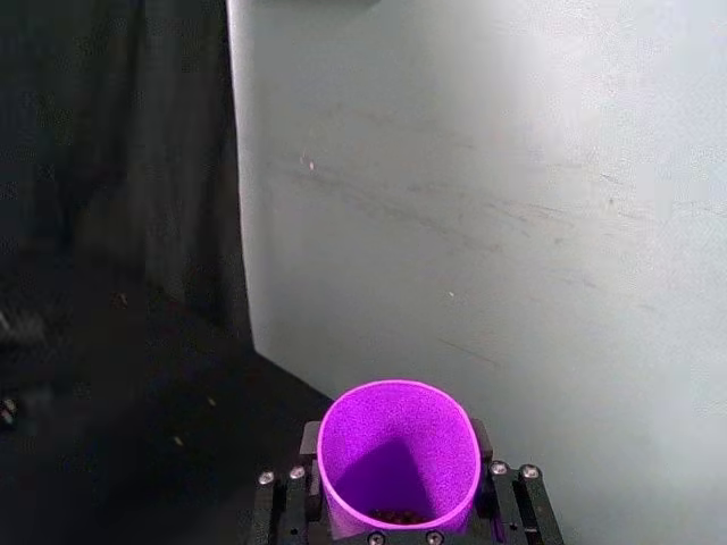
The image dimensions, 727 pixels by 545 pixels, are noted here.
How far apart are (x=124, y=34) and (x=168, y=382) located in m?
0.578

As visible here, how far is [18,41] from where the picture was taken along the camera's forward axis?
0.646 m

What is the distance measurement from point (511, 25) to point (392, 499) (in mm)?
600

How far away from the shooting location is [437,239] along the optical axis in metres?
0.722

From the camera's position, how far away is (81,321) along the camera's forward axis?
60.5 centimetres

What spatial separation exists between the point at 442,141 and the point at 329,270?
340 mm

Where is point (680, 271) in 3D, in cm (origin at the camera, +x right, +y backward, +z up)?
(38.7, -53.9, 0.2)

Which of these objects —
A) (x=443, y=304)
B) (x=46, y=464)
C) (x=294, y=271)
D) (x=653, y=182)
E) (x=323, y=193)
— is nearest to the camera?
(x=46, y=464)

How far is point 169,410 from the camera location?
1.597ft

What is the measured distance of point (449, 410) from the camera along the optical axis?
154mm

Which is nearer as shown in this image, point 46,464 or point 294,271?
point 46,464

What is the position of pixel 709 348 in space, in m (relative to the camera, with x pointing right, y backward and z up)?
(0.426, -0.544, -0.092)

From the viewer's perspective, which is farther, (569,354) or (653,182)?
(569,354)

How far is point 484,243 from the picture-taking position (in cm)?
67.6

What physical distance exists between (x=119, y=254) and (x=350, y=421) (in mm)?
843

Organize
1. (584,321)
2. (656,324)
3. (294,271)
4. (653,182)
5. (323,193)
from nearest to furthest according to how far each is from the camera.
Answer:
(653,182) → (656,324) → (584,321) → (323,193) → (294,271)

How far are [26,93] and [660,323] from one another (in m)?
0.959

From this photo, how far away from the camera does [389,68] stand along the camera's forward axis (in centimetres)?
68.9

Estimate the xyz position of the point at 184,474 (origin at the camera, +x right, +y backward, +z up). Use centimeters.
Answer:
(-17.1, -42.5, -19.3)

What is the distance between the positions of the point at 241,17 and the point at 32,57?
13.99 inches

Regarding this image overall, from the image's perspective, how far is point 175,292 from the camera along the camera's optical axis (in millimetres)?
926

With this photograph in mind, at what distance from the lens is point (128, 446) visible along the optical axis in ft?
1.452

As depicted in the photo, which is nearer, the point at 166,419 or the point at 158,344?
the point at 166,419
